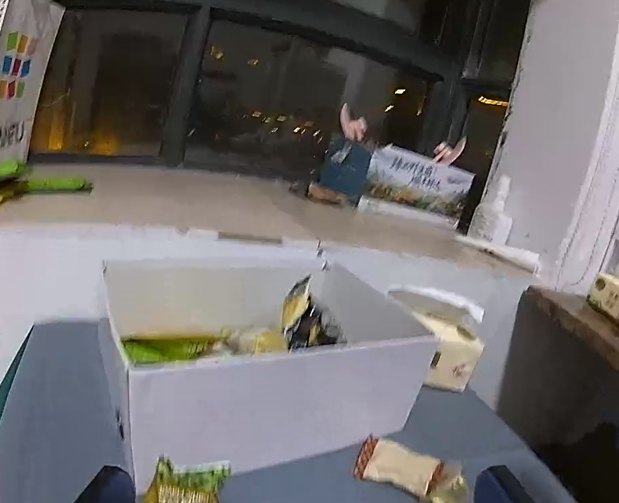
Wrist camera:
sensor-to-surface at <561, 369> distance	92.8 cm
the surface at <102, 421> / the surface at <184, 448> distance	11.6 cm
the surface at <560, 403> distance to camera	100.5 cm
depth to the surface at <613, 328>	64.3 cm
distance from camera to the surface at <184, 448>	26.2 cm
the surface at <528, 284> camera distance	76.1 cm
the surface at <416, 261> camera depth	63.7 cm
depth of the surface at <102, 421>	32.0 cm
